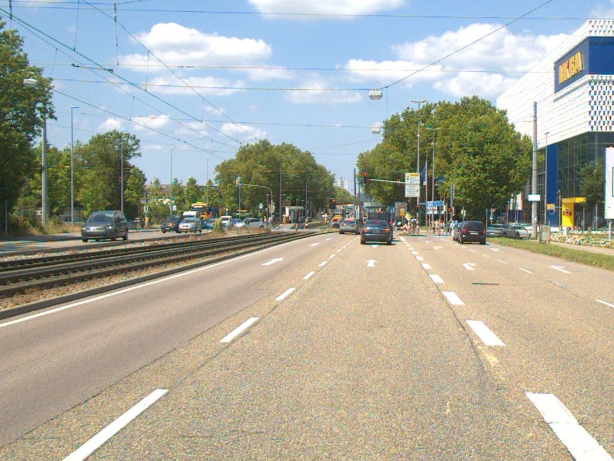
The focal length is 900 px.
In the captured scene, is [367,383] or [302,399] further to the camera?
[367,383]

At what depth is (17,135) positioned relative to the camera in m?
60.2

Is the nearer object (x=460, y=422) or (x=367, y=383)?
(x=460, y=422)

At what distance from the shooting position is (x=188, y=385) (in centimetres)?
842

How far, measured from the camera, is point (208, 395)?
25.9 ft

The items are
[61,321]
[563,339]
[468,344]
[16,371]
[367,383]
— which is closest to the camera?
[367,383]

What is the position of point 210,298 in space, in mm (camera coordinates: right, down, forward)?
(-1797, 1221, 17408)

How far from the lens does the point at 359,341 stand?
11.3 meters

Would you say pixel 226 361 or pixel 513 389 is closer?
pixel 513 389

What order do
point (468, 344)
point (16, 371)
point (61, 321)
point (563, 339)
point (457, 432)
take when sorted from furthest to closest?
point (61, 321) > point (563, 339) > point (468, 344) > point (16, 371) > point (457, 432)

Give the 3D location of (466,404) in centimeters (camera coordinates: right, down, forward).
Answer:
(134, 139, 753)

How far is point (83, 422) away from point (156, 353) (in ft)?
11.2

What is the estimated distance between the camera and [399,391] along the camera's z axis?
811 centimetres

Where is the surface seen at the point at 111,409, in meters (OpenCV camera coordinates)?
(-1.54, 1.35, 7.39)

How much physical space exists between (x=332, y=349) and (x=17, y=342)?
3792 mm

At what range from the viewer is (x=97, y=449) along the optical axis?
615 cm

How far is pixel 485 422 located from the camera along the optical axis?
682cm

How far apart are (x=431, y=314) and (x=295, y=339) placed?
3.86 metres

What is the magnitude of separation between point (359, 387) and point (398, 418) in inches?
56.4

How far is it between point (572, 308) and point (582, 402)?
928 centimetres

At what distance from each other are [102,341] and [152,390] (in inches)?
130

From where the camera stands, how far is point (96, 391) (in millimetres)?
8191

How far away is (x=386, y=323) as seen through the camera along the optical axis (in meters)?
13.3
